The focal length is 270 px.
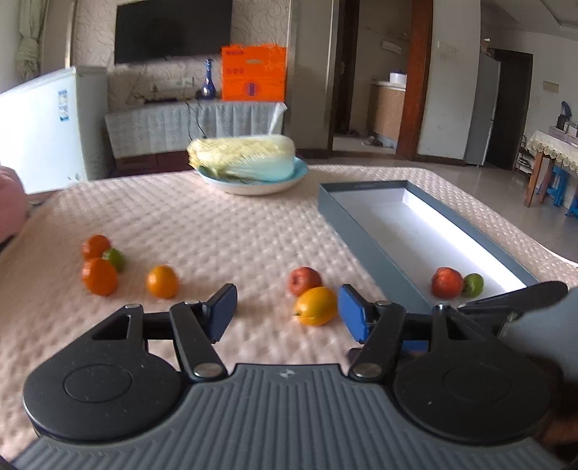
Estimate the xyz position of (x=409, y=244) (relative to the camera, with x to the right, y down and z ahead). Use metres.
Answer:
(0.165, 0.025, 0.340)

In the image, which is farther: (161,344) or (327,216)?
(327,216)

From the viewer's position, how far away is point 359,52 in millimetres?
2978

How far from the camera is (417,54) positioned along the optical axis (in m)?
2.085

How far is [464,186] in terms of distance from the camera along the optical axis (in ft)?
7.154

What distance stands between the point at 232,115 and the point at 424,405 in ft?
5.906

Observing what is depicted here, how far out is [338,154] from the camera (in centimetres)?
250.3

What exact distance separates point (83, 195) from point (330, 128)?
2.125 metres

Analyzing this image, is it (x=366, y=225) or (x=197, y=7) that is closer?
(x=366, y=225)

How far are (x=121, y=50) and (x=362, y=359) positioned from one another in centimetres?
235.2

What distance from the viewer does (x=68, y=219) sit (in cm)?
34.2

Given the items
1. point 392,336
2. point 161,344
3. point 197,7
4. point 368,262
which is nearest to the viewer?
point 392,336

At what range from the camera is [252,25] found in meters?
1.675

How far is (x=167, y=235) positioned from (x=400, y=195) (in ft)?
1.267

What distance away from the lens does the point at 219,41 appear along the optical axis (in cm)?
163.0

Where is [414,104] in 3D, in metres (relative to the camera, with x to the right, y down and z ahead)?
(1.290, -1.250, 2.345)

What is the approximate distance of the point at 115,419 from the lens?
0.119 ft

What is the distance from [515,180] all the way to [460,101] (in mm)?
1510

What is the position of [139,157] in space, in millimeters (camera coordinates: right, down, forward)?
(-1034, -477, 1630)

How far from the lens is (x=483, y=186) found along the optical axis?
7.458 ft

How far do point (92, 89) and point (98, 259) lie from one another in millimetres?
1834

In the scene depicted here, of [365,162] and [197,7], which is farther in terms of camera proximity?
[365,162]

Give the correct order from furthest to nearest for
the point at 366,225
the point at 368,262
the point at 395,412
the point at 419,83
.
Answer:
1. the point at 419,83
2. the point at 366,225
3. the point at 368,262
4. the point at 395,412
